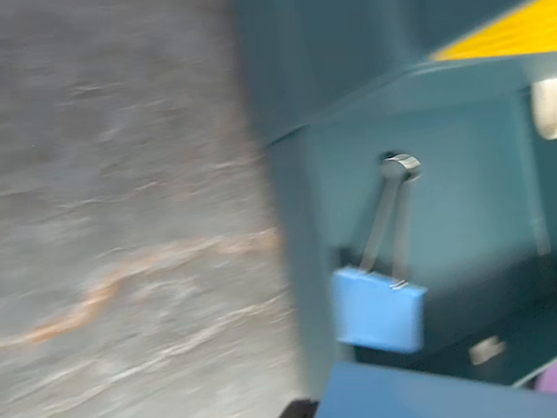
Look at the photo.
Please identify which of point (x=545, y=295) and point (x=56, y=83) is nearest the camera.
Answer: Point (x=56, y=83).
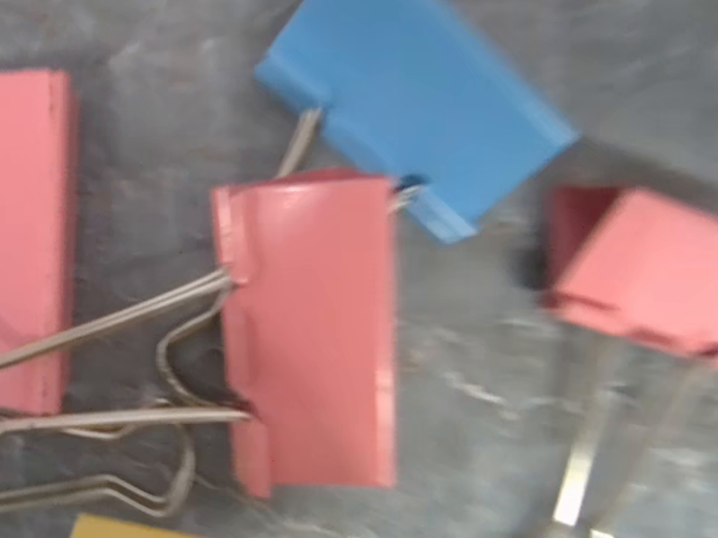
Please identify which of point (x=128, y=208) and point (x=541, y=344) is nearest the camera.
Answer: Point (x=128, y=208).
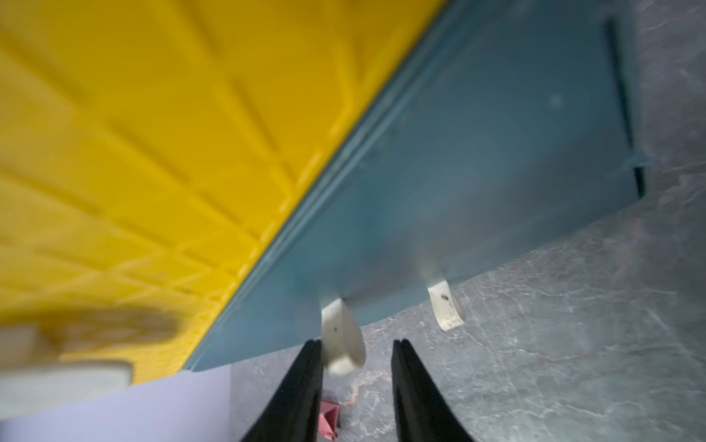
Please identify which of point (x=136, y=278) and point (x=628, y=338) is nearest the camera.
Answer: Point (x=136, y=278).
